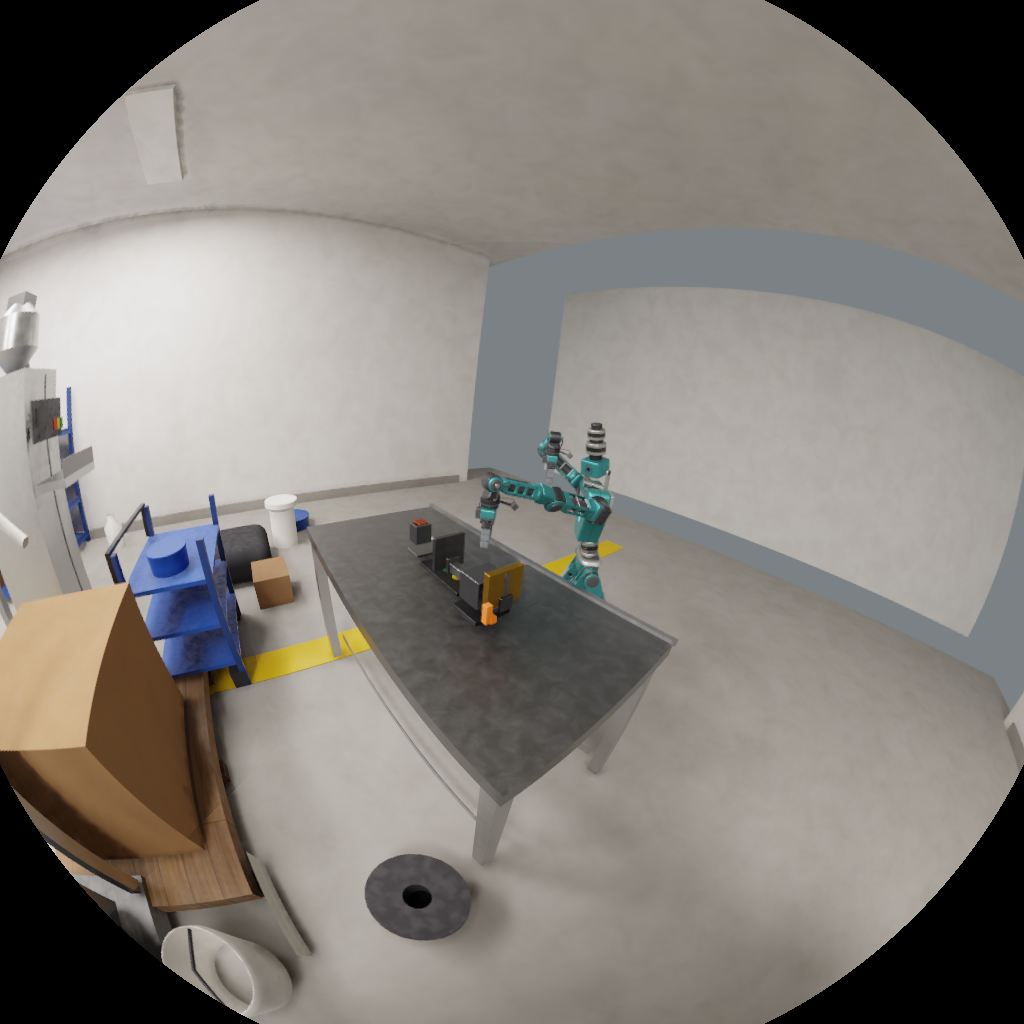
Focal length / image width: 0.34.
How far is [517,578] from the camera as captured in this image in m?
1.050

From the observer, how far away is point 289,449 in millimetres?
3981

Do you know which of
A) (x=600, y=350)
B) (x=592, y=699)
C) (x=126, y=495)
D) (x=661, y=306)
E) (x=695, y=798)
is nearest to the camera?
(x=592, y=699)

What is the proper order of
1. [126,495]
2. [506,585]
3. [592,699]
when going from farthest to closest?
[126,495], [506,585], [592,699]

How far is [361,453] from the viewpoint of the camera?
4.763 m

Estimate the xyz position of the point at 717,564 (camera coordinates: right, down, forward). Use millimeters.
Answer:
(2636, 673, 3843)

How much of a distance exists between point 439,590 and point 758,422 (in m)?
5.619

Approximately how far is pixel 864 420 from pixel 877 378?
72.8cm

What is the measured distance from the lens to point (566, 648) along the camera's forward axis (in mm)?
1016

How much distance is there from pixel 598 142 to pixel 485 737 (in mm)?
3986

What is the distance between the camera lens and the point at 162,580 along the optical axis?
1.052 meters

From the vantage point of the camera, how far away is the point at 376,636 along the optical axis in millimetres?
955

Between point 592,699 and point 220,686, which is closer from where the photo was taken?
point 592,699

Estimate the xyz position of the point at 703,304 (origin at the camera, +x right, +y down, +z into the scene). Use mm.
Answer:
(3385, -3668, 4656)

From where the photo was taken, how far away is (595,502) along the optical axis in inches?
57.63

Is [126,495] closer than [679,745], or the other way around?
[679,745]

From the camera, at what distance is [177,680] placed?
1098 mm

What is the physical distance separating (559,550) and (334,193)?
523.9 centimetres

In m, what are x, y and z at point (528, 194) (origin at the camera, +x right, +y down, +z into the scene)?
(0.192, -3.696, 2.798)

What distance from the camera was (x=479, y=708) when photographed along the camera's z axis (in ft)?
2.490

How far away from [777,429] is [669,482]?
2245 mm

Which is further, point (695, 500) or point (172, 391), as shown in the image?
point (695, 500)

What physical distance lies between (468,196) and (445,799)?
17.688 feet
